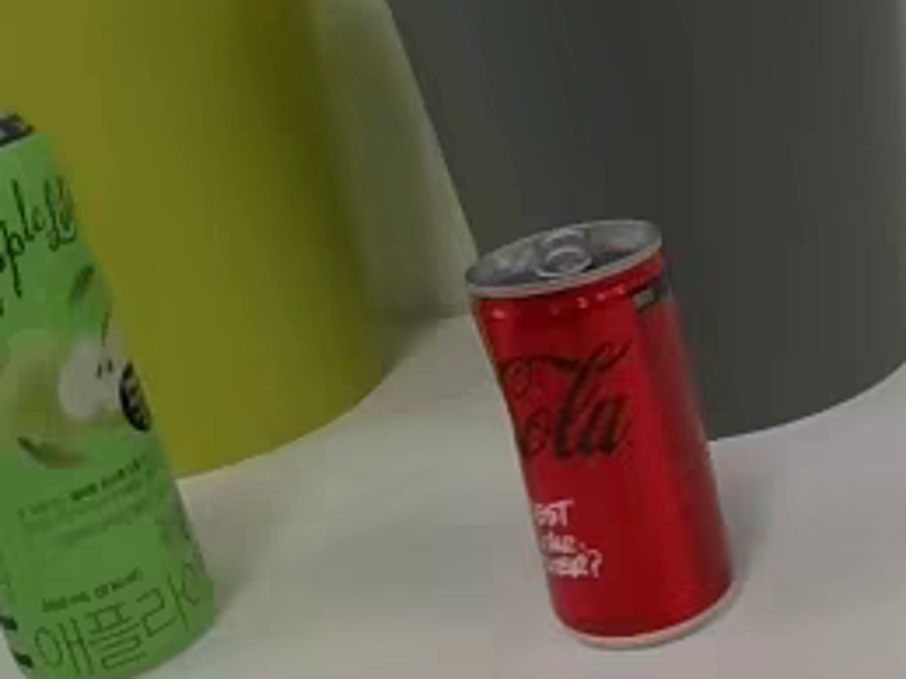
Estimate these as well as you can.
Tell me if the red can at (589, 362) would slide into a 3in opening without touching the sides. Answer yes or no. Yes.
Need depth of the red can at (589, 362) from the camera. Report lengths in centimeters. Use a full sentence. Along the camera's viewing axis, the red can at (589, 362) is 33.9cm out.
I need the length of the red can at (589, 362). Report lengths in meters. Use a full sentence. The maximum extent of the red can at (589, 362) is roughly 0.114m.
